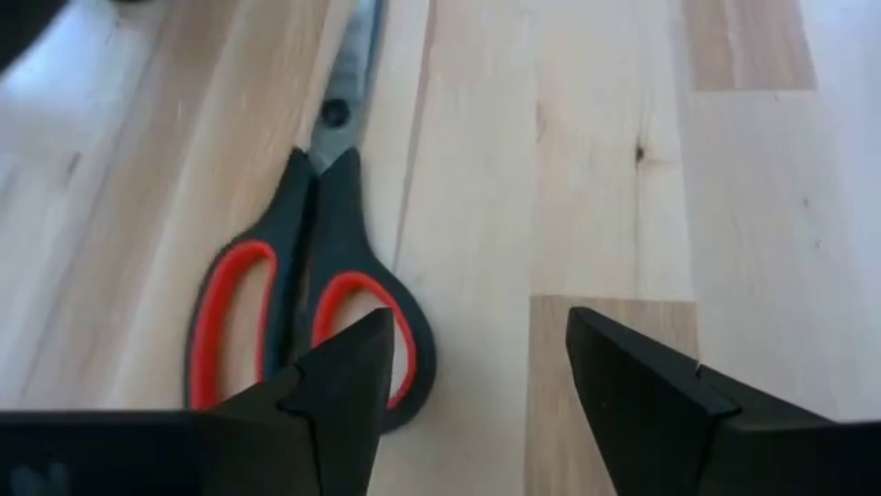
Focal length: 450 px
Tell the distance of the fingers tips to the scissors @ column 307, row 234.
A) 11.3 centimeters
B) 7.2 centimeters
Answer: B
